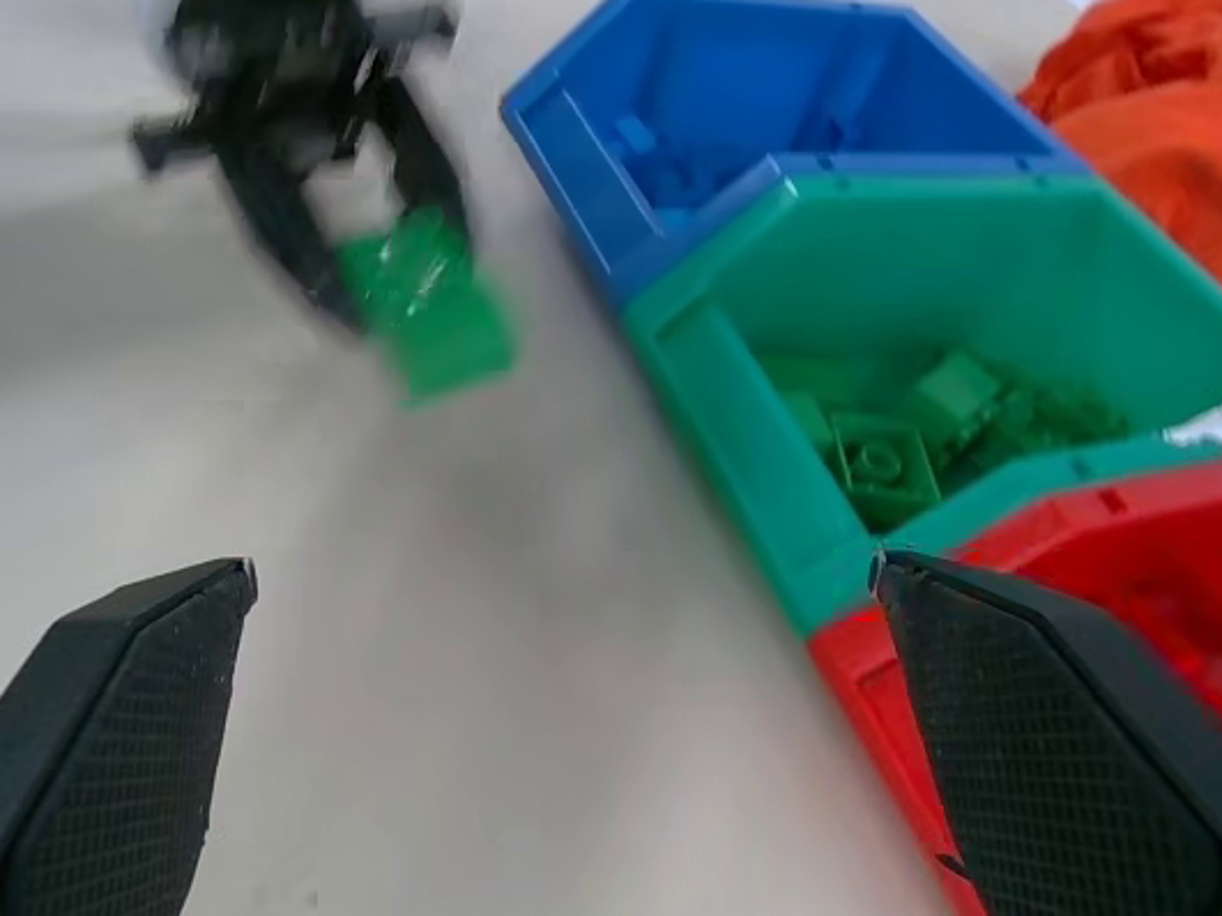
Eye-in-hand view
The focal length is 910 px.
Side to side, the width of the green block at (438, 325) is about 0.035 meters.
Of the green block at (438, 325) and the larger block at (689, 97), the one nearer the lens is the green block.
